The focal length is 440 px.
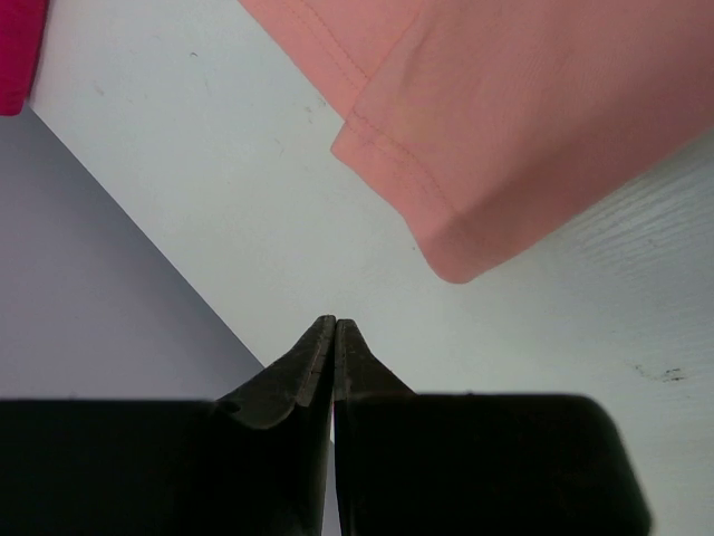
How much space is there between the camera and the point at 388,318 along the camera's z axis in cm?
25.5

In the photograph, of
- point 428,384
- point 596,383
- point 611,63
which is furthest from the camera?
point 428,384

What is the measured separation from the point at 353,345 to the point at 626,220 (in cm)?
11.1

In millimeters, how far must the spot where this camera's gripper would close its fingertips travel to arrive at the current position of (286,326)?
184

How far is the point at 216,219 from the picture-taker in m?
0.299

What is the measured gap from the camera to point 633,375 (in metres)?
0.184

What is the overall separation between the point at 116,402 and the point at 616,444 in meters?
0.040

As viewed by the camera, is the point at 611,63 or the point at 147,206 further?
the point at 147,206

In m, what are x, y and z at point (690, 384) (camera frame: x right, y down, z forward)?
(0.135, 0.044, 0.172)

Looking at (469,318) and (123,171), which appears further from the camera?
(123,171)

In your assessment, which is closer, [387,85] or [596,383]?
[387,85]

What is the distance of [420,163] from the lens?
0.184m

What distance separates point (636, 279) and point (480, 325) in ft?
0.244

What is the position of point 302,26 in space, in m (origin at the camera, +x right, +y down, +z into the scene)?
(-0.021, -0.104, 0.182)

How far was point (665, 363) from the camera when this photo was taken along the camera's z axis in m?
0.173

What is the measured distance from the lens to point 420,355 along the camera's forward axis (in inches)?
10.11

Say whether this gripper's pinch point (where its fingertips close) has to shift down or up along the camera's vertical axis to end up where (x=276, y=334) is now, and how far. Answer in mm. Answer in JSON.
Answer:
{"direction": "down", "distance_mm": 29}

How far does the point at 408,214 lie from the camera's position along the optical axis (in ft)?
0.667

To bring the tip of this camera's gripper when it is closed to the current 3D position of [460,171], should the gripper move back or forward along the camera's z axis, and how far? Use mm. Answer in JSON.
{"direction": "forward", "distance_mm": 26}

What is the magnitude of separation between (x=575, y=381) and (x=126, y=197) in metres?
0.349

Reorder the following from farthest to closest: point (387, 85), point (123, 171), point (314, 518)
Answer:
point (123, 171) → point (387, 85) → point (314, 518)

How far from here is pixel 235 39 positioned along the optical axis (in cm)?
20.6

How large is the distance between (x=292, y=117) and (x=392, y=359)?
15.3 cm

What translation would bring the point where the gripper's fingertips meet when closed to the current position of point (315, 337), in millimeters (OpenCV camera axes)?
(-5, 0, -31)

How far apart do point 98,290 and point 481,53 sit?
37.9cm

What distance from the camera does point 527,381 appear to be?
8.66 inches

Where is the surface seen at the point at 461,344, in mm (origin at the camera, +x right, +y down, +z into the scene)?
(58, 37, 233)
